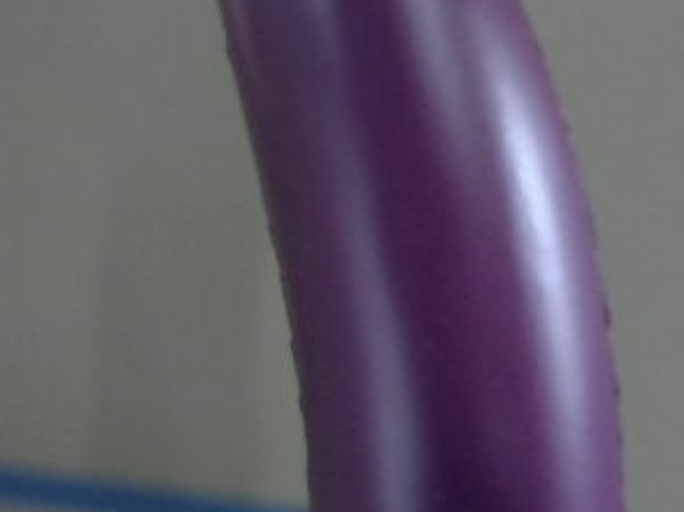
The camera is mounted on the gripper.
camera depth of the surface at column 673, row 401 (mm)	273
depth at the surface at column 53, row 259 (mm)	281
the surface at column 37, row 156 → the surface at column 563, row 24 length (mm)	143
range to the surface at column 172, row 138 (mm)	279
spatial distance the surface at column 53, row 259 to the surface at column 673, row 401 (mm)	164
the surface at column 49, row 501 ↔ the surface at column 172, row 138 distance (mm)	98
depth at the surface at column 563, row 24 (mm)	276
